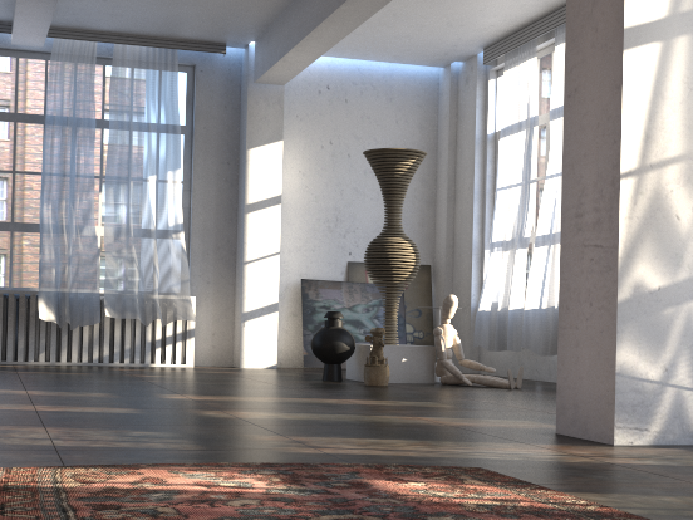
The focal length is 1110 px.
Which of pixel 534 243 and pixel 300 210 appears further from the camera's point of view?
pixel 300 210

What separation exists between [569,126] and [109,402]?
3391mm

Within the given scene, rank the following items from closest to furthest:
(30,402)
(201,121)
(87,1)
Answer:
(30,402) → (87,1) → (201,121)

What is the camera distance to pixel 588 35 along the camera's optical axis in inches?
229

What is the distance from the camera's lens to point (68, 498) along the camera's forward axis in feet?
10.4

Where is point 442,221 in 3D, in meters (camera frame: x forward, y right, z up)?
(14.56, 1.24, 0.49)

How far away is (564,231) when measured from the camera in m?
5.94

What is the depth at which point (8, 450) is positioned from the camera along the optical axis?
14.4ft

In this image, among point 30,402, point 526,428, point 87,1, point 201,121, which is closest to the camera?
point 526,428

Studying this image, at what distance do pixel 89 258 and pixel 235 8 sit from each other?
3.32m

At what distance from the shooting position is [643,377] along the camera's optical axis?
5432 mm

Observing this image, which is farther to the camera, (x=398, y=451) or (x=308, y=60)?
(x=308, y=60)

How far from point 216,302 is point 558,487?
10.3 meters

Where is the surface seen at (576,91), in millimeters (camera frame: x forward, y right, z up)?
(5890, 1196, 877)

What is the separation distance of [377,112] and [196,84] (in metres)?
2.39

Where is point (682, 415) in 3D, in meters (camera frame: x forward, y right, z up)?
(5.49, 1.64, -0.76)

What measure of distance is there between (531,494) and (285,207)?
35.2 feet

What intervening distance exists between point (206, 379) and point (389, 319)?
1.98 m

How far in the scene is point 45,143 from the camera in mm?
13126

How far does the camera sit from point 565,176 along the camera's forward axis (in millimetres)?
5955

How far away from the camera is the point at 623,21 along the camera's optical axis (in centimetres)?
550

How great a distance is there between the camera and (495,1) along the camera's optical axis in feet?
38.7

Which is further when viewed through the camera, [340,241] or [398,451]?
[340,241]
